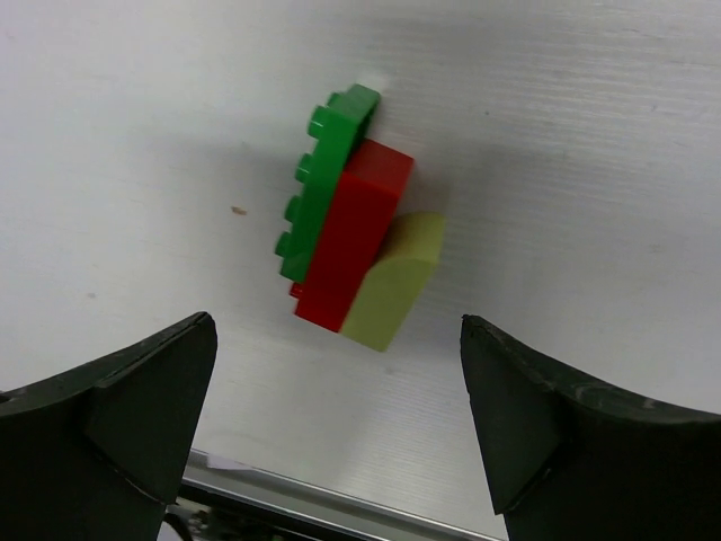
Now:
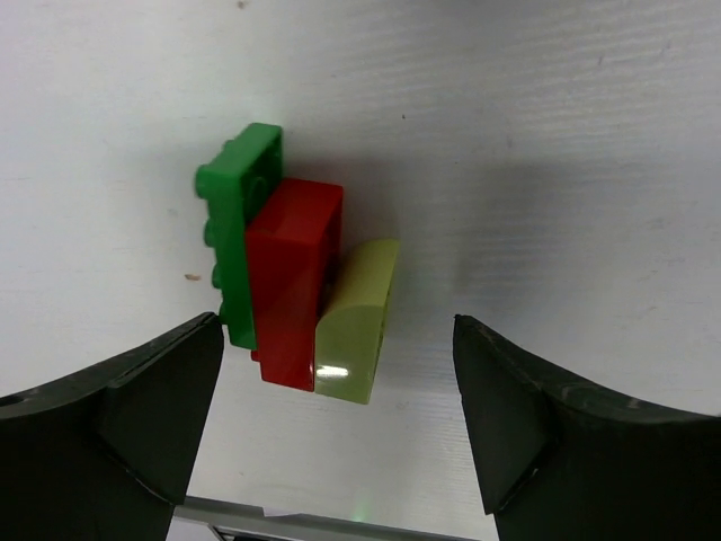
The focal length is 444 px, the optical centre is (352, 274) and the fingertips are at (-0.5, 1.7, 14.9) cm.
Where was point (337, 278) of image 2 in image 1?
[390, 236]
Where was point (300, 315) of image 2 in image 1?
[357, 257]
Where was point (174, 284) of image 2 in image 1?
[220, 214]
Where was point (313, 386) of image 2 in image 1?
[341, 327]
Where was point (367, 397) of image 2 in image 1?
[387, 346]
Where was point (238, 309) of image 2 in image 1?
[302, 241]
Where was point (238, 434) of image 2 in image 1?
[221, 374]
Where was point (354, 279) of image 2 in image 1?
[404, 241]
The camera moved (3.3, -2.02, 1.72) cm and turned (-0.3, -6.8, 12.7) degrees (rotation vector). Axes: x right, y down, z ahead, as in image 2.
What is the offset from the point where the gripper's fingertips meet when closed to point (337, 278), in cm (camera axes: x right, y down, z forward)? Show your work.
Same point in image 1: (390, 236)
Lens distortion: small
Without the rotation = (390, 236) rotated by (0.3, 6.8, -12.7) degrees = (434, 220)
Shift in x = 434 - 337 = 97 px
Pixels from centre = 434 - 352 = 82 px
Depth = (focal length * move right - pixels from centre * move ahead) / shift = (444 * 3.3 - 82 * 1.72) / 97 = (1465.2 - 141.04) / 97 = 1324.16 / 97 = 13.7 cm
Right of the camera = (x - centre x) * depth / focal length = (337 - 352) * 13.7 / 444 = -0.5 cm
Down from the camera = (y - centre y) * depth / focal length = (278 - 274) * 13.7 / 444 = 0.1 cm
Offset = (right, down, depth) - fingertips = (-0.5, 0.1, 13.7) - (-0.5, 1.7, 14.9) = (0.0, -1.6, -1.2) cm
Between the fingers? no
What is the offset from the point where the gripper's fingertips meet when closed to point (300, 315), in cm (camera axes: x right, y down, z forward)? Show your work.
Same point in image 1: (357, 257)
Lens distortion: small
Without the rotation = (357, 257) rotated by (0.3, 6.8, -12.7) degrees = (405, 248)
Shift in x = 405 - 300 = 105 px
Pixels from centre = 405 - 352 = 53 px
Depth = (focal length * move right - pixels from centre * move ahead) / shift = (444 * 3.3 - 53 * 1.72) / 105 = (1465.2 - 91.16) / 105 = 1374.04 / 105 = 13.1 cm
Right of the camera = (x - centre x) * depth / focal length = (300 - 352) * 13.1 / 444 = -1.5 cm
Down from the camera = (y - centre y) * depth / focal length = (315 - 274) * 13.1 / 444 = 1.2 cm
Offset = (right, down, depth) - fingertips = (-1.5, 1.2, 13.1) - (-0.5, 1.7, 14.9) = (-1.0, -0.5, -1.8) cm
Between the fingers? maybe
